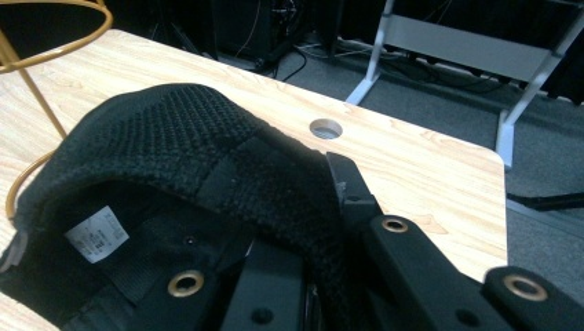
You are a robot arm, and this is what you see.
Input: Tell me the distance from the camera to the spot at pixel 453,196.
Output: Roughly 373 mm.
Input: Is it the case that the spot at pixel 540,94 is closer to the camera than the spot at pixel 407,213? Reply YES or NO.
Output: NO.
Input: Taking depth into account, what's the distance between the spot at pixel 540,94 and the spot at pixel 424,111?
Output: Roughly 856 mm.
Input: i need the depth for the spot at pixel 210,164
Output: Roughly 69 mm.
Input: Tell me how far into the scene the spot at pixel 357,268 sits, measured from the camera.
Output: Roughly 76 mm.
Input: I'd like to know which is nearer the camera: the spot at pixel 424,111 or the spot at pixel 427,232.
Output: The spot at pixel 427,232.
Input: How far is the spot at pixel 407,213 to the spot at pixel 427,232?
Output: Roughly 31 mm.
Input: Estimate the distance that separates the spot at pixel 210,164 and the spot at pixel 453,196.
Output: Roughly 379 mm.
